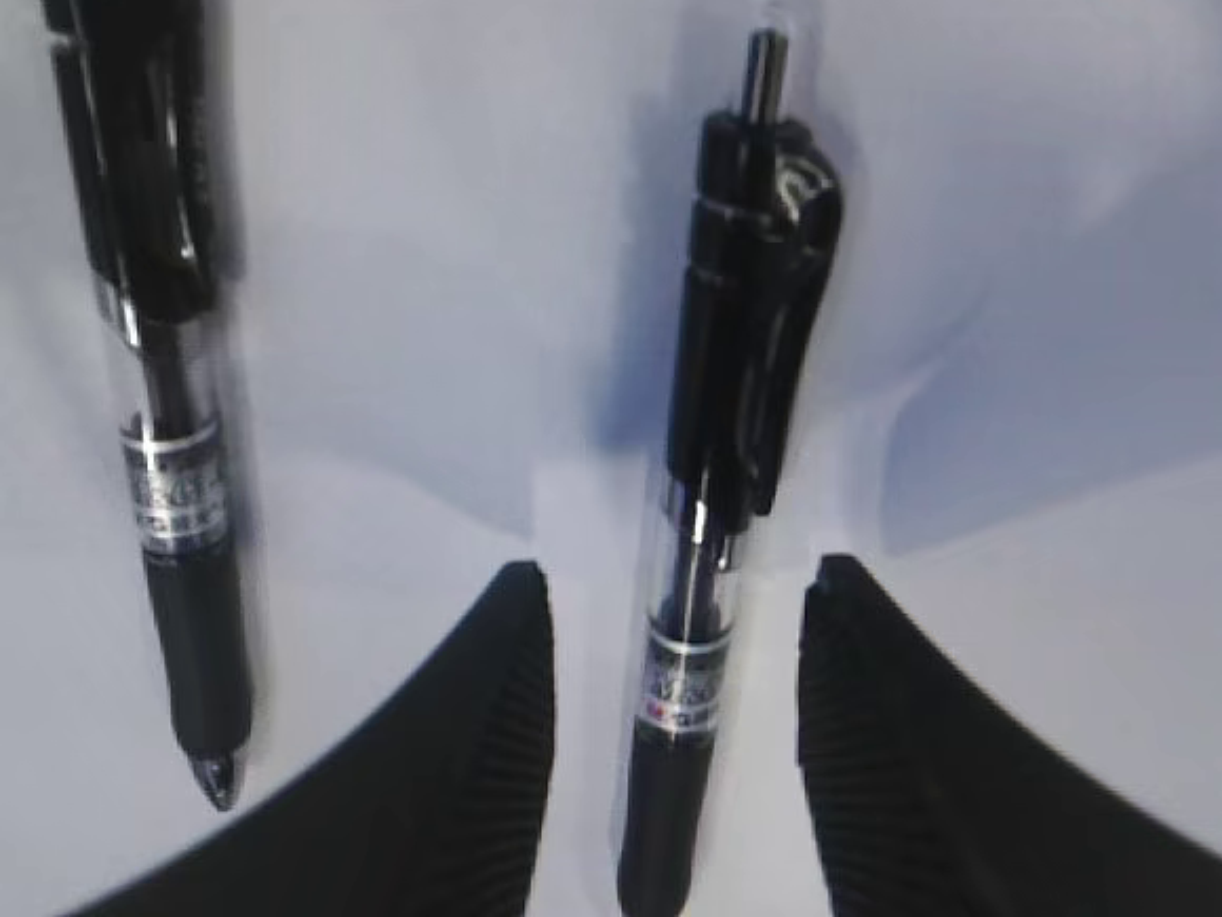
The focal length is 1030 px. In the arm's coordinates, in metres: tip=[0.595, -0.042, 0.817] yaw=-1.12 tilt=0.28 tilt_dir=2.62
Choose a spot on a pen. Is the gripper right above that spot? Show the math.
Pen: pixel (770, 194)
Where the gripper would land: (682, 544)
Error right in the picture ≈ 0.007 m
Error up in the picture ≈ 0.045 m
Picture right, in the arm's axes = (cos(yaw), sin(yaw)) = (cos(-1.12), sin(-1.12)) = (0.436, -0.900)
Picture up, in the arm's axes = (-sin(yaw), cos(yaw)) = (0.900, 0.436)
Move = error right × picture right + error up × picture up = 0.007 × (0.436, -0.900) + 0.045 × (0.900, 0.436) = (0.044, 0.013) m
New position = tip + move = (0.595, -0.042) + (0.044, 0.013) = (0.639, -0.029) m
Distance to move = √(0.044² + 0.013²) = 0.046 m
Lined up (within 0.02 m)? 0.046 ≥ 0.02, so no
